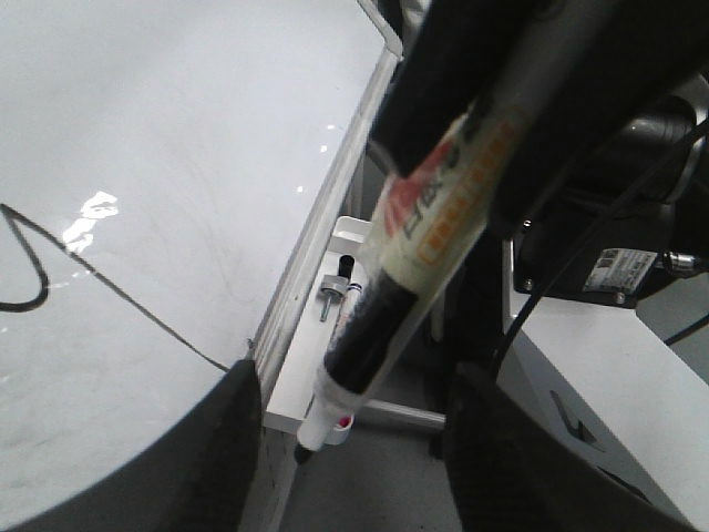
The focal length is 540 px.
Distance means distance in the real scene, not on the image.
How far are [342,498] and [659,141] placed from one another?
91.3 cm

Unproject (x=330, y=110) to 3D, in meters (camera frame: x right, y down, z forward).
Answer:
(-0.019, -0.104, 0.427)

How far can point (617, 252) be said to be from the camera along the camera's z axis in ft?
1.335

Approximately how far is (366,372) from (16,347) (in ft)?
0.459

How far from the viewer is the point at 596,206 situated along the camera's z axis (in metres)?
0.379

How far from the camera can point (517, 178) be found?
0.315 ft

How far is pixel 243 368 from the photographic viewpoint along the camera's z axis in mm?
105

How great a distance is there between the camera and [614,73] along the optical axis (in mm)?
86

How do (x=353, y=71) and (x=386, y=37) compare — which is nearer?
(x=353, y=71)

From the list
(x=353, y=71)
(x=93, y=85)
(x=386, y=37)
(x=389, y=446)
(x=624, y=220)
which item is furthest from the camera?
(x=389, y=446)

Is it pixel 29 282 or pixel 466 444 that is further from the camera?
pixel 29 282

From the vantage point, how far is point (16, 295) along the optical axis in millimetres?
203

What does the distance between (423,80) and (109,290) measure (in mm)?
184

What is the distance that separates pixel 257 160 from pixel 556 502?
297 mm

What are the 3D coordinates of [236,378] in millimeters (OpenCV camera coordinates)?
(-22, 25, 101)

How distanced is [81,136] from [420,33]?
201 millimetres

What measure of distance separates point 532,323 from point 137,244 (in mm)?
313

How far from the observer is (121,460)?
0.691 ft

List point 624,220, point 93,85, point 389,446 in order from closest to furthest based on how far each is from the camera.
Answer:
point 93,85, point 624,220, point 389,446

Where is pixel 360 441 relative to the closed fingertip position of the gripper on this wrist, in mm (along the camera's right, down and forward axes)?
(11, 374, 1012)

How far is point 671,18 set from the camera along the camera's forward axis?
0.270 feet

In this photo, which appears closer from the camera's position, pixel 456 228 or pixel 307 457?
pixel 456 228

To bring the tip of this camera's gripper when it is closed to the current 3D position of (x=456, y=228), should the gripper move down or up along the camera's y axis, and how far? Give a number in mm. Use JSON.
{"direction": "up", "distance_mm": 36}

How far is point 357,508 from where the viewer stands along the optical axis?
103.5 cm

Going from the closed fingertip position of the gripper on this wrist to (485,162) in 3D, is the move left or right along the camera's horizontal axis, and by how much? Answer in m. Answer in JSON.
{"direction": "right", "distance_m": 0.025}

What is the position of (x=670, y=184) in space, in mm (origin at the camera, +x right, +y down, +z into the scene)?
(205, -39, 359)

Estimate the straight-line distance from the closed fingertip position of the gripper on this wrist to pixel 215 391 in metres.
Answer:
0.032
